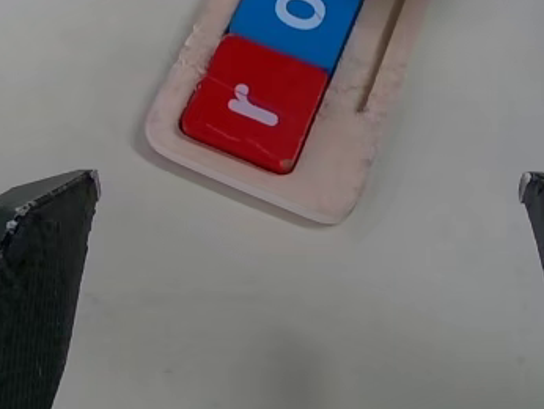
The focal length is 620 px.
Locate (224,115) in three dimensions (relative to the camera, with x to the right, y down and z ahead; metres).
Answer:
(-0.012, -0.023, 0.158)

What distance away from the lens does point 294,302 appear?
0.512 ft

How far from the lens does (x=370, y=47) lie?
177mm

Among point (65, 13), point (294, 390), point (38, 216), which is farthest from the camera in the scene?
point (65, 13)

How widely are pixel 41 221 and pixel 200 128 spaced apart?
0.269 ft

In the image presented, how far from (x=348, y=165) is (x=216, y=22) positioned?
5.5 centimetres

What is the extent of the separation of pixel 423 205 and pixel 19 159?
0.11 metres

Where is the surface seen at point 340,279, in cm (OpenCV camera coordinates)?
(1.7, 1.9, 15.9)

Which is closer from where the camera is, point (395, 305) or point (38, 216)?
point (38, 216)

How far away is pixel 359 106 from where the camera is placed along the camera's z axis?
0.17 metres

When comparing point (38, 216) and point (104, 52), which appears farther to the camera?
point (104, 52)

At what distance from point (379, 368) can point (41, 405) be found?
0.307 ft

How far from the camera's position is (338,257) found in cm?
16.1

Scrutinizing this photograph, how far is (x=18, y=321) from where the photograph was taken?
0.235 feet

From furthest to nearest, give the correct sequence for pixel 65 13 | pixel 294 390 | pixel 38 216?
pixel 65 13, pixel 294 390, pixel 38 216

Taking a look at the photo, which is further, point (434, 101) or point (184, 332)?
point (434, 101)

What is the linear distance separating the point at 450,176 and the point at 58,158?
0.10 metres

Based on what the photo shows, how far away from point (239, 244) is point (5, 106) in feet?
0.24

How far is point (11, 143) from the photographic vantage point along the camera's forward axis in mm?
160

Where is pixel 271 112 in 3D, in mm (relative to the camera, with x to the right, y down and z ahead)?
(0, -24, 160)

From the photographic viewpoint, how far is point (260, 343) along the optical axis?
0.15m

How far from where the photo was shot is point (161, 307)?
152 mm

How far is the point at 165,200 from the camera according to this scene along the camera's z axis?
161mm
